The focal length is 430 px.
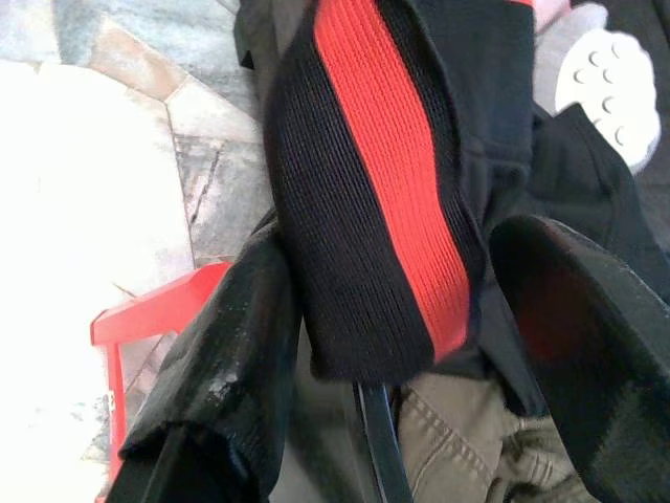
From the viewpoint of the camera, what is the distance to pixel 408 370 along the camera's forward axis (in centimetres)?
8.8

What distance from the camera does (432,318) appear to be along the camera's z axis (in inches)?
3.42

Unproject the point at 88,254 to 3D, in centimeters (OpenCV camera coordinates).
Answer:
(-42.6, 0.9, 72.3)

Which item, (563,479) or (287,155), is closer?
(287,155)

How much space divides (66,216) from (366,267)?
2.617 ft

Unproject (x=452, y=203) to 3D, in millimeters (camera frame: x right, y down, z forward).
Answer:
(24, -9, 88)

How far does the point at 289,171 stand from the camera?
3.05 inches

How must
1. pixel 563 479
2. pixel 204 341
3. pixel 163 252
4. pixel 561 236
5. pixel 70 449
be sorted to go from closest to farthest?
pixel 204 341
pixel 561 236
pixel 563 479
pixel 70 449
pixel 163 252

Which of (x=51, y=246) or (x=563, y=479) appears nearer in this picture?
(x=563, y=479)

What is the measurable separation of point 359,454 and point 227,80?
1.088m

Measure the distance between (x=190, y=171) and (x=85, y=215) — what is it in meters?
0.220

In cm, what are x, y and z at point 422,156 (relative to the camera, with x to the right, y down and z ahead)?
(1.7, -1.8, 8.3)

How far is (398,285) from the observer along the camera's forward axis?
0.083 m

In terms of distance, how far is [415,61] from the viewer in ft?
0.262

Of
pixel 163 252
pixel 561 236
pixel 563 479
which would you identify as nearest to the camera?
pixel 561 236

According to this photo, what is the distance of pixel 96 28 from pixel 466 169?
3.401 ft

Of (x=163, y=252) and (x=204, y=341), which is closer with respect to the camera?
(x=204, y=341)

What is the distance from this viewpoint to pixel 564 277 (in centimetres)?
7.3

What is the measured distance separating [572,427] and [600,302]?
0.023m

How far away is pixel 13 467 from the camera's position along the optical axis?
0.585 m

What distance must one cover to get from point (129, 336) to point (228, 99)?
0.676 m

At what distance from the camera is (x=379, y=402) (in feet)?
0.295

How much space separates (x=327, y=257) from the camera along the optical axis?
0.080 meters
